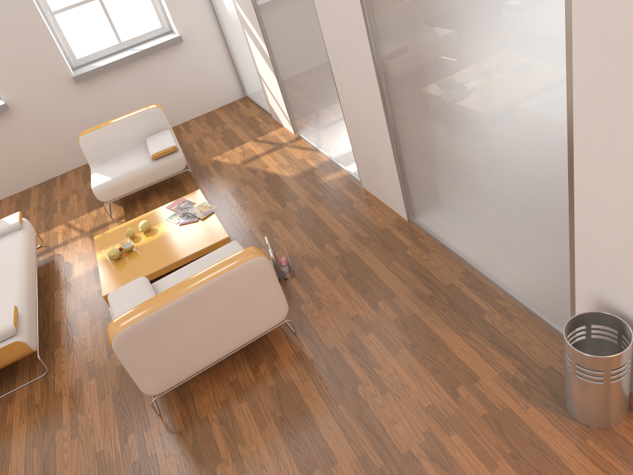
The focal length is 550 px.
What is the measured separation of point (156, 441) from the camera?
293 cm

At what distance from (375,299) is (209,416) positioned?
3.86 feet

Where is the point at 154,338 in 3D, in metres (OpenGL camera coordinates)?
(-0.83, -0.51, -2.80)

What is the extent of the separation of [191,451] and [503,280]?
1.91 meters

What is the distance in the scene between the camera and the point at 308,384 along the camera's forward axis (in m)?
2.96

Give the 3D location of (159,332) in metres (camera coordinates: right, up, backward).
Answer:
(-0.80, -0.48, -2.80)

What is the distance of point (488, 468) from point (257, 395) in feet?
4.11

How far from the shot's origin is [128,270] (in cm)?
413

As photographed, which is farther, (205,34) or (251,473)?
(205,34)

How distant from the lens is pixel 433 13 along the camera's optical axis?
2.54m

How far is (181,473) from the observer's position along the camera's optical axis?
8.92 feet

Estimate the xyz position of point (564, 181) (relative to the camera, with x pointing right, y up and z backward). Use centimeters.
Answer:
(101, 23, -222)

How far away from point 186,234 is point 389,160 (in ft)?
5.62

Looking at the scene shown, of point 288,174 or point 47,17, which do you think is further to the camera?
point 47,17

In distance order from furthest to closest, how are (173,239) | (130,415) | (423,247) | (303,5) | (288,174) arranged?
(288,174) → (173,239) → (303,5) → (423,247) → (130,415)

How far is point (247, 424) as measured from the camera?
9.35ft

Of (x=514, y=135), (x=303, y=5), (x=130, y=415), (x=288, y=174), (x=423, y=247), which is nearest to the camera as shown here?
(x=514, y=135)

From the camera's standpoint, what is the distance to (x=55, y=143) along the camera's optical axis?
258 inches

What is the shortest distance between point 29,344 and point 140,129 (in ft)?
9.15

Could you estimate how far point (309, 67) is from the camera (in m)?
4.44

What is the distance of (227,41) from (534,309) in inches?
209

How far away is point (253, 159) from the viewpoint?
554cm

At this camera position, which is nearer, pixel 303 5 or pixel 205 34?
pixel 303 5
